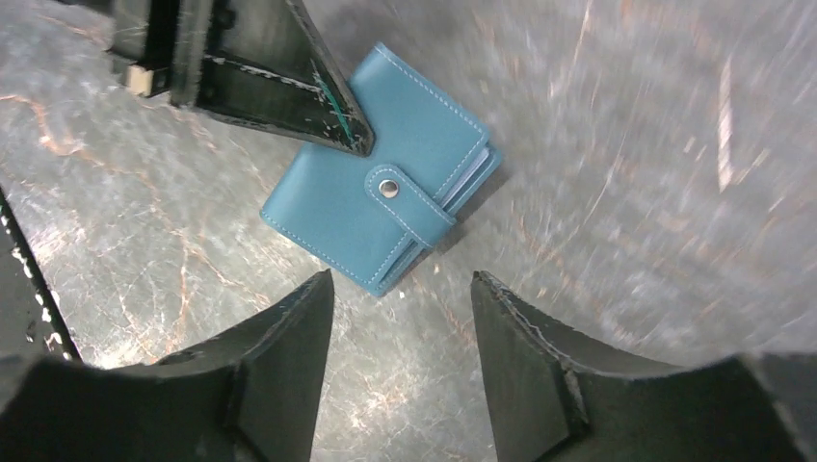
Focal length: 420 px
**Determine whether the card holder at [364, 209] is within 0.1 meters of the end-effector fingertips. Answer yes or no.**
yes

